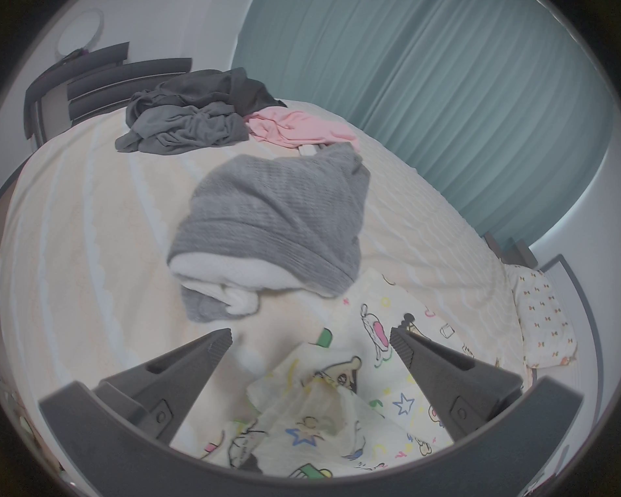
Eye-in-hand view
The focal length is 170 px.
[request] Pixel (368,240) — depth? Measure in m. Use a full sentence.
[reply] The distance between the lens and pixel (368,240) is 0.252 m.
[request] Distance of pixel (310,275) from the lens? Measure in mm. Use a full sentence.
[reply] From the viewpoint of this photo, pixel (310,275) is 128 mm away.
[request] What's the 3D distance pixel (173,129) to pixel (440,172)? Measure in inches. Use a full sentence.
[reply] The distance of pixel (173,129) from pixel (440,172) is about 57.0 in.
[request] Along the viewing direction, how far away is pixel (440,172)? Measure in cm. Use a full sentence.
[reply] Pixel (440,172) lies at roughly 97.4 cm from the camera.
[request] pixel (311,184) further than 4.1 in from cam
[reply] yes
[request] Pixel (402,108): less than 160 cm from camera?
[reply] yes
